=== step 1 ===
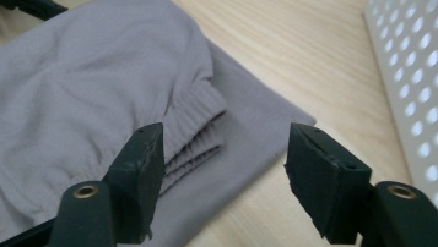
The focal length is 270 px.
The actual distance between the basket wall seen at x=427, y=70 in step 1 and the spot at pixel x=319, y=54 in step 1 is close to 0.087 metres.
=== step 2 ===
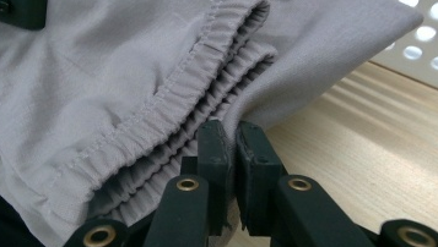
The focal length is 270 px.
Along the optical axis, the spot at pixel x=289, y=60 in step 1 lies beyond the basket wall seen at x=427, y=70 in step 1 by 0.069 metres.
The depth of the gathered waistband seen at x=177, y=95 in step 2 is 0.099 metres.
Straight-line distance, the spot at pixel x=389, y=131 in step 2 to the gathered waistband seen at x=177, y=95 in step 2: 0.138 metres.
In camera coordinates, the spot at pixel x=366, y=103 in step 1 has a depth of 0.216 metres.
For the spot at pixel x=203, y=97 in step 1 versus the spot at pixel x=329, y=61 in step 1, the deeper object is the spot at pixel x=329, y=61 in step 1.
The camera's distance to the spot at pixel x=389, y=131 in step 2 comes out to 0.167 metres.
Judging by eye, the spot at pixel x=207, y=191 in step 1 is 0.177 metres from the camera.
